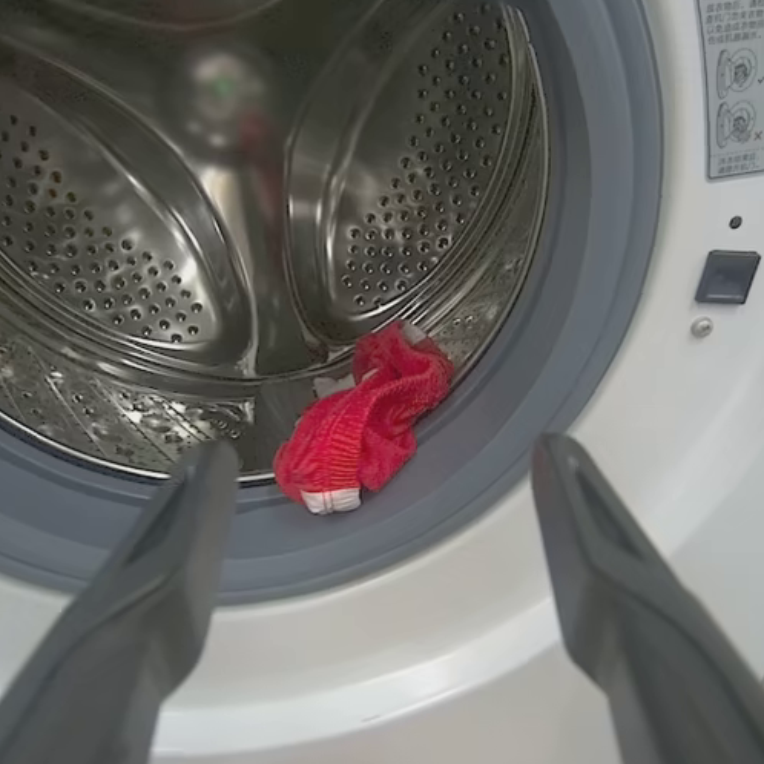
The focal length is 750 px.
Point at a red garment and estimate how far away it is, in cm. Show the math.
Pixel: (342, 456)
Edges: (304, 506), (429, 339)
Span in the image = sqrt((429 - 304)**2 + (506 - 339)**2) = 209 px
Actual span ~ 10.3 cm
Depth = focal length * actual span / span in the image = 750 * 10.3 / 209 = 37.0 cm
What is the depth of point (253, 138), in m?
0.604
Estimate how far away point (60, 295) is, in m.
0.644
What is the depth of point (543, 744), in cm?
41.8
